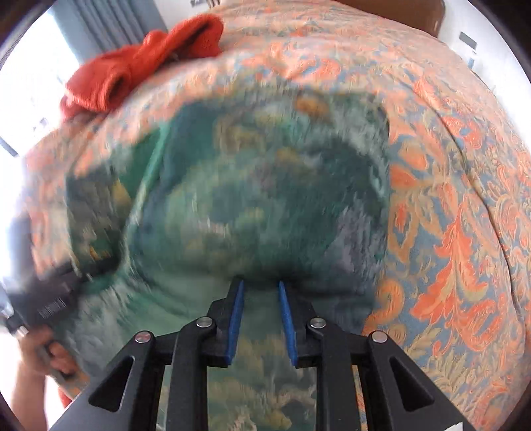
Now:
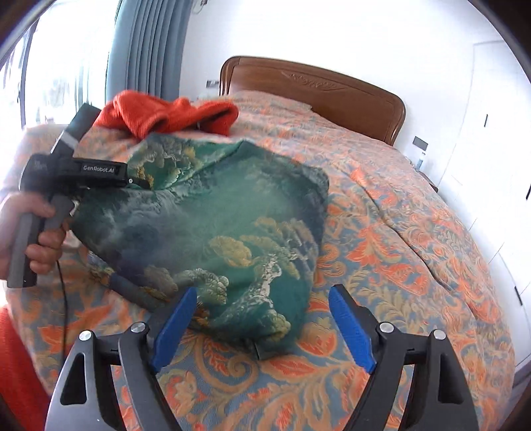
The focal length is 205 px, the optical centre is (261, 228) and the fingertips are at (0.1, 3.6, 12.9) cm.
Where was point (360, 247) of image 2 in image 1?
[437, 285]
